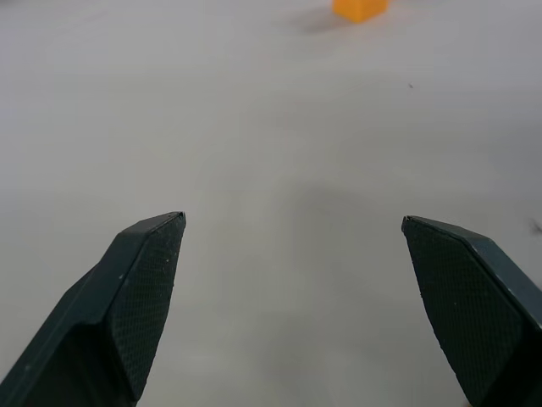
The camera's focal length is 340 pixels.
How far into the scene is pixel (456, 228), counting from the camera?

0.082 m.

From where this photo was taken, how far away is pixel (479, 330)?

0.067 m.

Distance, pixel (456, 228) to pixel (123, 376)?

0.081 m.

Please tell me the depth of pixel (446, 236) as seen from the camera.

0.079 m.

